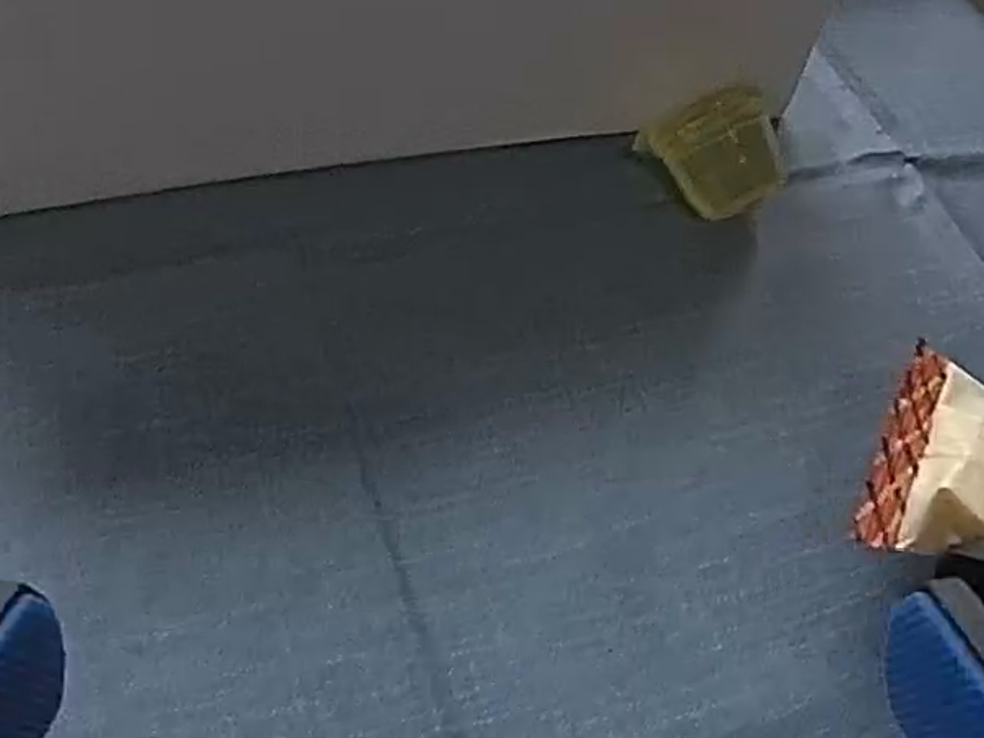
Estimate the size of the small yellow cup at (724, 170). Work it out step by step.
Physical size ≈ 3.8 cm
Edges: (688, 103), (748, 213)
Size in pixels = √((748 − 688)² + (213 − 103)²) = 125 px
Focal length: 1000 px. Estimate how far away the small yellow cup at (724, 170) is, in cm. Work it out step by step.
Depth = focal length × physical size / size in pixels = 1000 × 3.8 / 125 = 30.4 cm
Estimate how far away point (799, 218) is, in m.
0.303
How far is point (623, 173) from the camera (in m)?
0.303
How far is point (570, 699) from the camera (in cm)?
19.8
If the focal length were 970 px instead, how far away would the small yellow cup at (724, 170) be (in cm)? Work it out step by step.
Depth = focal length × physical size / size in pixels = 970 × 3.8 / 125 = 29.5 cm
